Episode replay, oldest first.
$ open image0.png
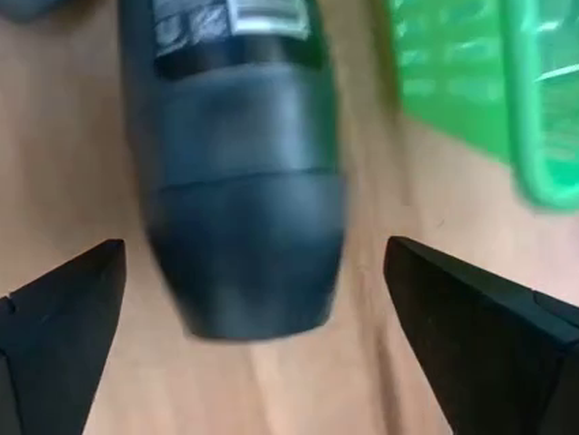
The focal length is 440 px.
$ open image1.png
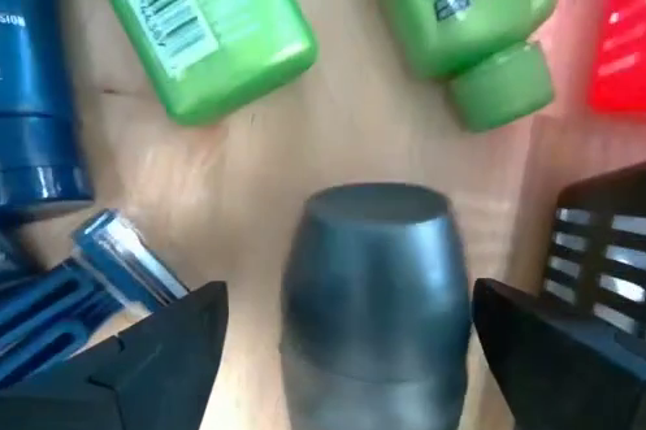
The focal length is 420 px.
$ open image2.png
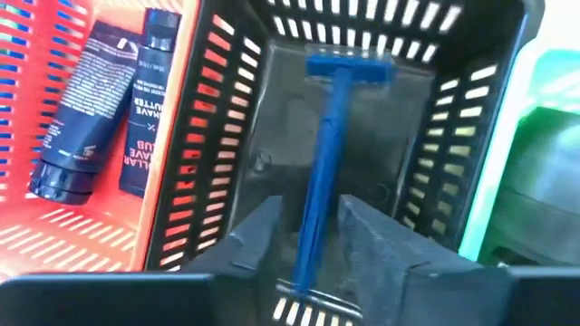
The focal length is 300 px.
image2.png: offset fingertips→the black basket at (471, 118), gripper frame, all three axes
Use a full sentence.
For the jaws to reach the black basket at (471, 118), they need to travel 5.3 centimetres right, 3.5 centimetres up and 0.6 centimetres forward.
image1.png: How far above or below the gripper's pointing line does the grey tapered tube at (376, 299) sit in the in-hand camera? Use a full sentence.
In the tool frame, the up-or-down offset from the tool line to the grey tapered tube at (376, 299) is 1.7 centimetres up.
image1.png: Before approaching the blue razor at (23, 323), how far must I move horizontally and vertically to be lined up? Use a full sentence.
Pointing the fingers straight at the blue razor at (23, 323) calls for a shift of 8.5 centimetres left and 0.2 centimetres down.
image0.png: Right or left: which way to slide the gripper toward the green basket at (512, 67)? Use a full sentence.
In the photo, the green basket at (512, 67) is found to the right of the gripper.
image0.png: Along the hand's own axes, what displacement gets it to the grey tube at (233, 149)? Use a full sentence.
Measured from the fingertips in the gripper frame, the grey tube at (233, 149) lies 0.9 centimetres left, 3.5 centimetres up and 2.1 centimetres back.
